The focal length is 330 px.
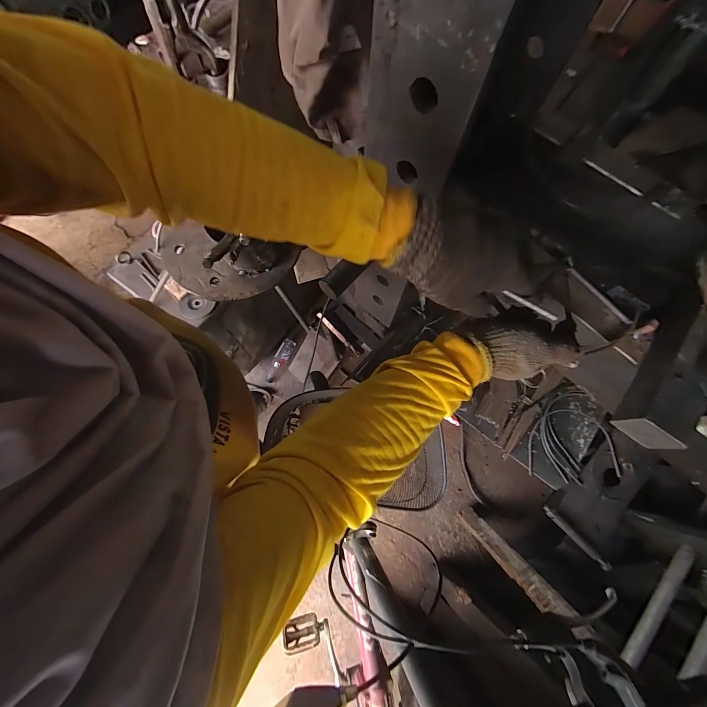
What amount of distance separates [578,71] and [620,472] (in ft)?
7.13

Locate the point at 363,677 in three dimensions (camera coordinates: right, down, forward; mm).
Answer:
(23, 722, 727)

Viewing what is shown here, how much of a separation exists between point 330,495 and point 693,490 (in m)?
1.07

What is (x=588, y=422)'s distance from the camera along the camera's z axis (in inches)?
36.71

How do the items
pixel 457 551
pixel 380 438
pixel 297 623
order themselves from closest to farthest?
pixel 380 438 → pixel 297 623 → pixel 457 551

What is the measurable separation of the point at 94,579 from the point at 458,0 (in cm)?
42.3

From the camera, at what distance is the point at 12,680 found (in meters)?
0.10

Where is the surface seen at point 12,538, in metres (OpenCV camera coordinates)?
(-0.133, 0.072, 0.127)

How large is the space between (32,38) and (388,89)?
292 millimetres

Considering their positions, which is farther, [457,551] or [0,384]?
[457,551]

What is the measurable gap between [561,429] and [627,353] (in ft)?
2.08

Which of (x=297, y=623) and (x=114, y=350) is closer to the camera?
(x=114, y=350)

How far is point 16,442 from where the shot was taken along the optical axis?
5.09 inches

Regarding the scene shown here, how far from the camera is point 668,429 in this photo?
338mm

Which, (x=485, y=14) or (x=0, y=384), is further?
(x=485, y=14)

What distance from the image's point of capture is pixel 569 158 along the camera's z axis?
50.4cm

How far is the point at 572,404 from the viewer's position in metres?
0.94

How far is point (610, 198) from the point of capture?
0.50 meters

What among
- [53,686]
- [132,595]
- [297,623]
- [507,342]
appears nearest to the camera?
[53,686]

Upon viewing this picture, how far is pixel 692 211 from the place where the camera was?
0.47 m

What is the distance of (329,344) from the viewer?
1150 mm

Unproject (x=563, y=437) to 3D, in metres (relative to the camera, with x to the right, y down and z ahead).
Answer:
(0.597, 0.240, 0.928)

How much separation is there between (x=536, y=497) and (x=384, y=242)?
4.256ft
